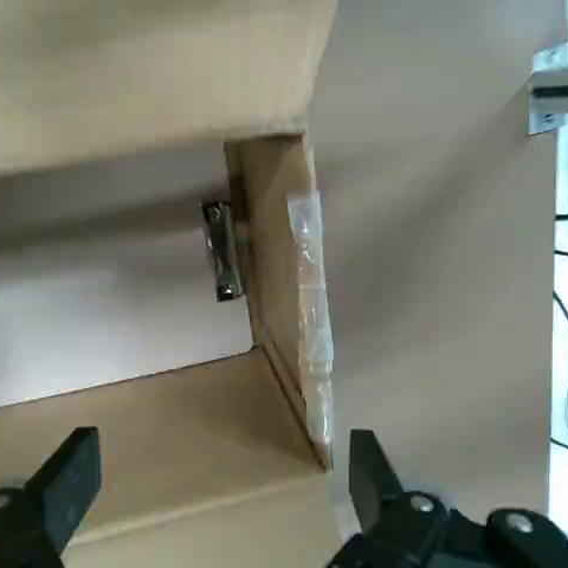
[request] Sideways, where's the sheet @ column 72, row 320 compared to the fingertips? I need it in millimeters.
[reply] left: 168 mm
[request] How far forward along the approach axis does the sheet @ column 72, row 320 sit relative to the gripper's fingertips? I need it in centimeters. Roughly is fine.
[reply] 28 cm
